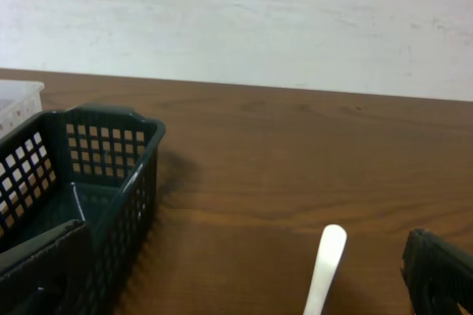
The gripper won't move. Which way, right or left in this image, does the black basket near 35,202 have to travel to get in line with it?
right
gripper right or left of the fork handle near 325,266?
left
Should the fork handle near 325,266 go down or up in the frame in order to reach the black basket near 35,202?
up
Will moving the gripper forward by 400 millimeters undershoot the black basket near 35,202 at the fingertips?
No.
